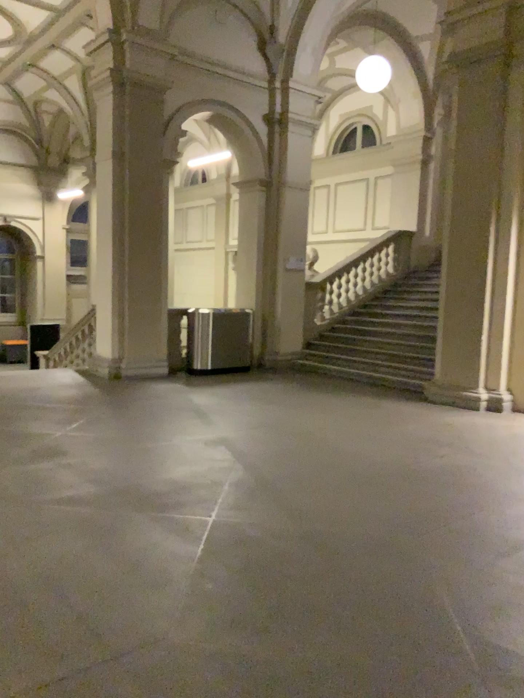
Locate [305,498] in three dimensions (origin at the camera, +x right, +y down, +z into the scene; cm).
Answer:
(29, 102, 378)

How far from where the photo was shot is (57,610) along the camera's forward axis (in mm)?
2404

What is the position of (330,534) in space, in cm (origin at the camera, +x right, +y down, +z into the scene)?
(39, 108, 325)

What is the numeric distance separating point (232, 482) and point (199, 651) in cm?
188

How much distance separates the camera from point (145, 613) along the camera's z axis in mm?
2398

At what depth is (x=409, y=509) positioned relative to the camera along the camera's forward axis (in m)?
3.65

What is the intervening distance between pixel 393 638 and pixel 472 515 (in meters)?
1.52

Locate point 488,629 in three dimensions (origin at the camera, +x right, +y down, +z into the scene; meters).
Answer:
(0.93, 1.18, 2.38)

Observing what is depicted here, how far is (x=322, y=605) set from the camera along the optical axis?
2.51 m

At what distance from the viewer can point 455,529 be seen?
3387 millimetres

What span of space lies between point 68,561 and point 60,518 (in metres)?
0.55

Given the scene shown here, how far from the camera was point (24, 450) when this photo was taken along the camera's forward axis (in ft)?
15.0

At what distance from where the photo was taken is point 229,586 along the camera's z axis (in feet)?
8.66

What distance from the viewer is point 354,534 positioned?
326 cm

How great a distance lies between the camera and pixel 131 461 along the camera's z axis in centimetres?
441
